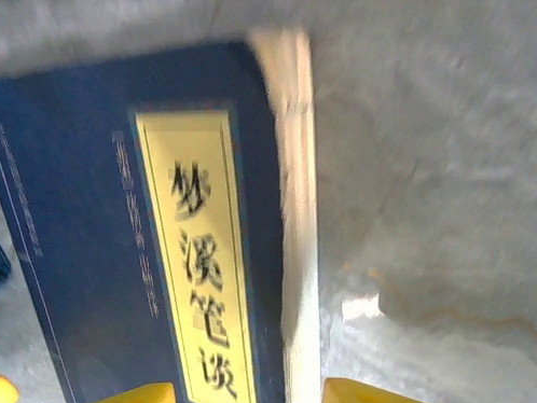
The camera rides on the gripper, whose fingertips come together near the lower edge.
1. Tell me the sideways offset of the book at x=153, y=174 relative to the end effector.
2.7 cm left
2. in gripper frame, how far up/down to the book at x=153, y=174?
3.8 cm up
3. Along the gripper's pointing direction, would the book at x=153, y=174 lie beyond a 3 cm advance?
yes
